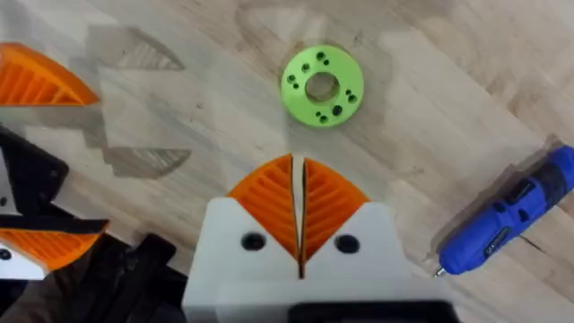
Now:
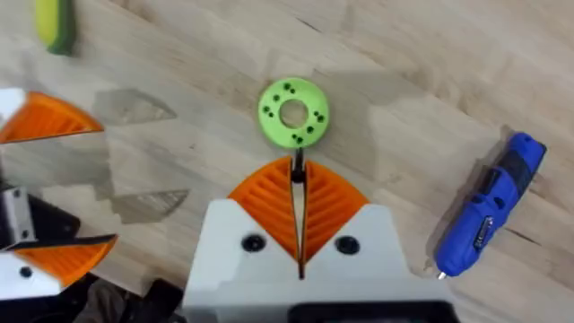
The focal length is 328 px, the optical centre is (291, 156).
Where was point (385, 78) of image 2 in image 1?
[435, 61]
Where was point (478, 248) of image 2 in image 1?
[487, 254]
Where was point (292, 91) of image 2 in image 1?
[326, 63]
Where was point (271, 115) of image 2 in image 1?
[296, 86]
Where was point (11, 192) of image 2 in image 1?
out of view
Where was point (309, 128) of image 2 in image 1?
[337, 108]
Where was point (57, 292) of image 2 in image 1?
[41, 277]
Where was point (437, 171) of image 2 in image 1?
[464, 171]
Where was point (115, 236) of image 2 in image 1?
[108, 222]
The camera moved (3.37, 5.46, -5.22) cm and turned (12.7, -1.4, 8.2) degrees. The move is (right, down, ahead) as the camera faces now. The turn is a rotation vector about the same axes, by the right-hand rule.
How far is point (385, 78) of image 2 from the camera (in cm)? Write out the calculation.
In image 1: (435, 61)
Lens distortion: small
With the camera's turn undone = (435, 61) rotated by (-12.7, 1.4, -8.2) degrees = (429, 116)
Disparity in x = 429 − 385 = 44 px
Pixels from centre = 429 − 291 = 138 px
Depth = (focal length × move right − pixels from centre × move ahead) ÷ disparity = (328 × 3.37 − 138 × (-5.22)) ÷ 44 = (1105.36 − (-720.36)) ÷ 44 = 1825.72 ÷ 44 = 41.5 cm
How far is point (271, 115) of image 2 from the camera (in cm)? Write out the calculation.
In image 1: (296, 86)
Lens distortion: small
With the camera's turn undone = (296, 86) rotated by (-12.7, 1.4, -8.2) degrees = (299, 159)
Disparity in y = 159 − 115 = 44 px
Pixels from centre = 159 − 156 = 3 px
Depth = (focal length × move down − pixels from centre × move ahead) ÷ disparity = (328 × 5.46 − 3 × (-5.22)) ÷ 44 = (1790.88 − (-15.66)) ÷ 44 = 1806.54 ÷ 44 = 41.1 cm
